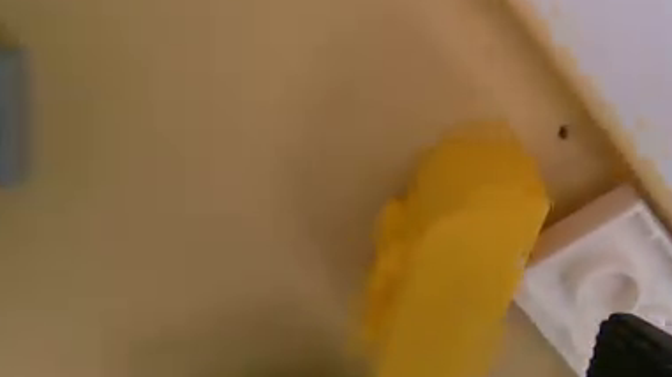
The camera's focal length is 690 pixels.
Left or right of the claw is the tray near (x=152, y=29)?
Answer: left
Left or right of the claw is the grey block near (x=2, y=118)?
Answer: left
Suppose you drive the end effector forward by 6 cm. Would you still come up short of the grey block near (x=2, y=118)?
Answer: yes
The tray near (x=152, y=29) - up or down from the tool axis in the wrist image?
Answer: up
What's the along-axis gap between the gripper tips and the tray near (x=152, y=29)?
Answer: 8 cm
